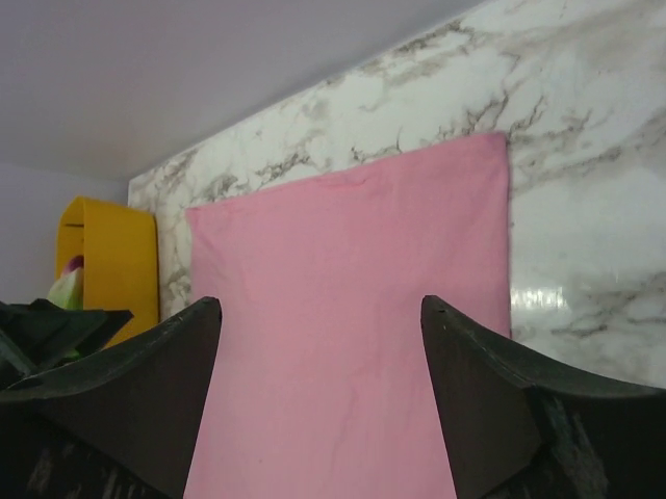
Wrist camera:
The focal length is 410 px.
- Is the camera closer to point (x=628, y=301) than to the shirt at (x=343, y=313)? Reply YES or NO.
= YES
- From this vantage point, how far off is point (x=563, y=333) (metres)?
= 0.247
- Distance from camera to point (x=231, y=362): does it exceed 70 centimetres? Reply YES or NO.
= NO
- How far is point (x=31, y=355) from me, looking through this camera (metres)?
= 0.422
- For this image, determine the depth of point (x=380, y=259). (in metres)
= 0.353
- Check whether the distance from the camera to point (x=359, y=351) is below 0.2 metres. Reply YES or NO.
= NO
